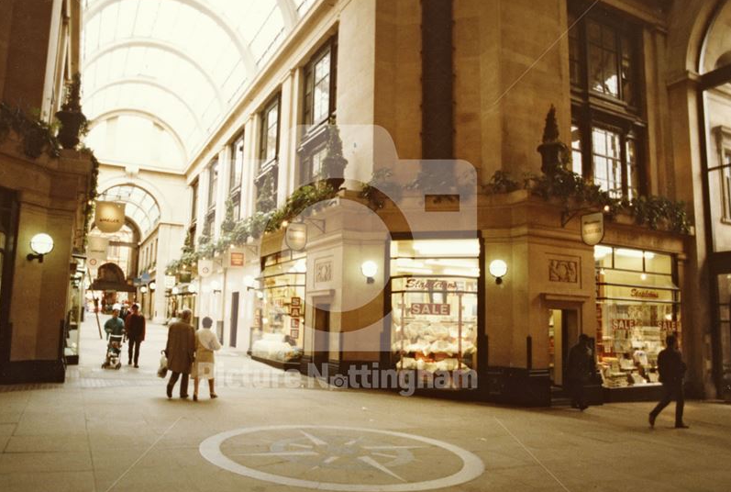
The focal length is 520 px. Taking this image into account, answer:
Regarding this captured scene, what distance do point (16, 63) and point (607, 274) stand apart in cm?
1611

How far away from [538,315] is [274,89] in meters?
16.1

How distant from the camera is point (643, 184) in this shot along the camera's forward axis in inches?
693

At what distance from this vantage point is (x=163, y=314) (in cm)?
4122

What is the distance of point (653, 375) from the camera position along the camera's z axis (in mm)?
15696

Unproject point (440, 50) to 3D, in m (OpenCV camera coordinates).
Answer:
(2.10, -5.53, 15.11)

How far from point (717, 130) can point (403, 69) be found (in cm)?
1072

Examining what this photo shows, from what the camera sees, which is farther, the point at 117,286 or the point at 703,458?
the point at 117,286

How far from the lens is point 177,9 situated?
29621 mm

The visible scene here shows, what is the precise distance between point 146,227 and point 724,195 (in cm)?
5769

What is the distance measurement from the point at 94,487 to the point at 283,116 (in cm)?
1903

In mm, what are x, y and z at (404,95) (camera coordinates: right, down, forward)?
(1071, -4279, 15080)

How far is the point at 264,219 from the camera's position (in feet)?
69.9

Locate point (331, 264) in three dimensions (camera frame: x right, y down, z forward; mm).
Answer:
(-970, 534, 14655)

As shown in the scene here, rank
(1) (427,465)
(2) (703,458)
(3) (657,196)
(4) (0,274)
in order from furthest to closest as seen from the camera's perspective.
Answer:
(3) (657,196) → (4) (0,274) → (2) (703,458) → (1) (427,465)

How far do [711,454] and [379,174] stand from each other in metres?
9.16

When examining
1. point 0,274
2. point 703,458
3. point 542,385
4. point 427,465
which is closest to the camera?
point 427,465

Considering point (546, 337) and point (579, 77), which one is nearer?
point (546, 337)

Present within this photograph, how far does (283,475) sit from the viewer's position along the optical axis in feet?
18.6

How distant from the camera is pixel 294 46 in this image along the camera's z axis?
70.1 feet

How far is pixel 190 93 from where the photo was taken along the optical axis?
36.7 m

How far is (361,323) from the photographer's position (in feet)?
45.5

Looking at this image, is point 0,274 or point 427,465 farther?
point 0,274
